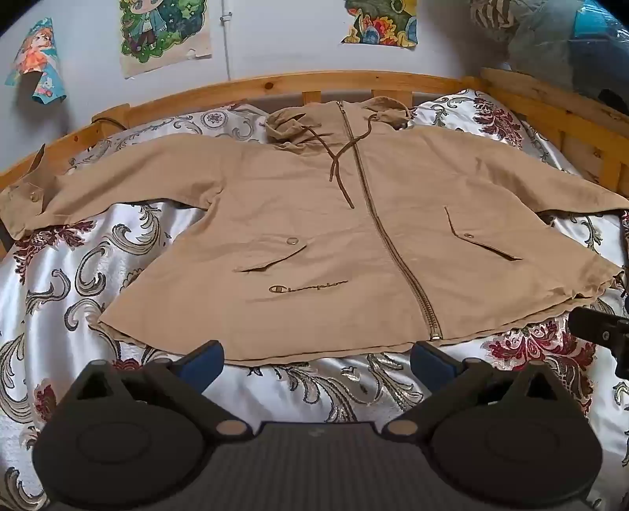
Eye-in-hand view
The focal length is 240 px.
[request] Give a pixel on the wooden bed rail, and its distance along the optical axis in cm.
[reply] [275, 85], 54.4 cm
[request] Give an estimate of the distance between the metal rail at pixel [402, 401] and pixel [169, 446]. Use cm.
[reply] No metal rail visible
